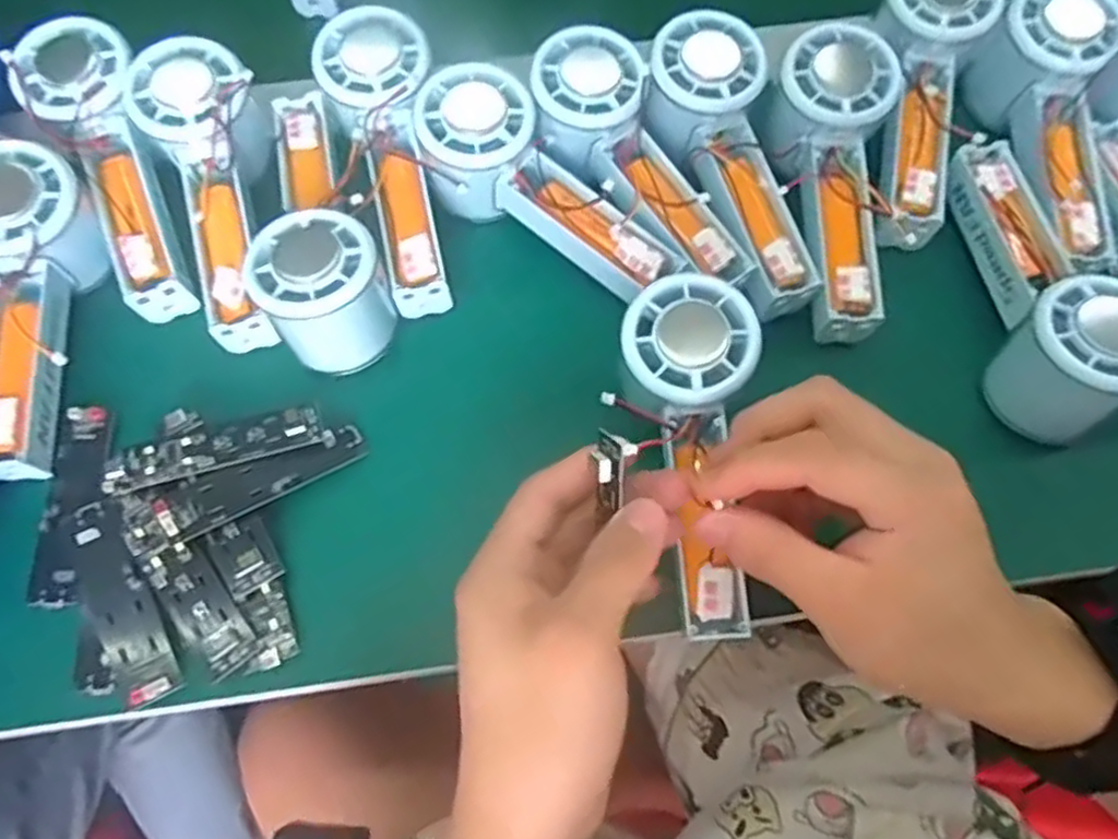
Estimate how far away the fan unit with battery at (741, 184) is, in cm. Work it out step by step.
Opposite edges: (688, 11), (762, 321)
Physical span ≈ 15.9 cm
Span in pixels = √((762 − 688)² + (321 − 11)²) = 319 px
Focal length ≈ 780 px
Distance = focal length × physical span ÷ span in pixels = 780 × 15.9 ÷ 319 = 38.9 cm
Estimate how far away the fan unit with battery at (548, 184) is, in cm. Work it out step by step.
Opposite edges: (429, 77), (631, 300)
Physical span ≈ 15.1 cm
Span in pixels = √((631 − 429)² + (300 − 77)²) = 301 px
Distance = focal length × physical span ÷ span in pixels = 780 × 15.1 ÷ 301 = 39.1 cm
